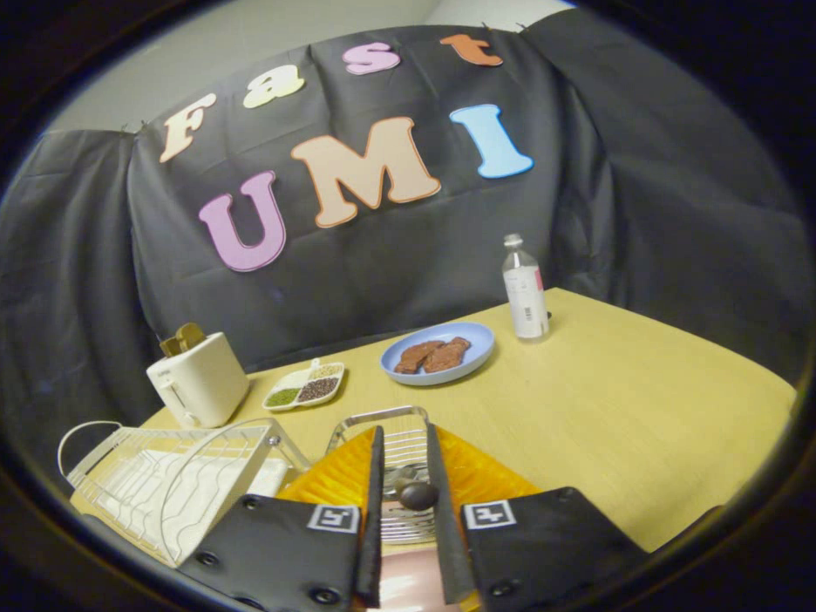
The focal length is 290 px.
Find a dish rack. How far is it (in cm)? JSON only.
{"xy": [400, 460], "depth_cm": 27.6}
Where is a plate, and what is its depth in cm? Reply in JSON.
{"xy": [473, 331], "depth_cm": 52.0}
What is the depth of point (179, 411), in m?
0.401
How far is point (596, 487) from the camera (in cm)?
15.4
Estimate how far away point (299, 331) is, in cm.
81.9
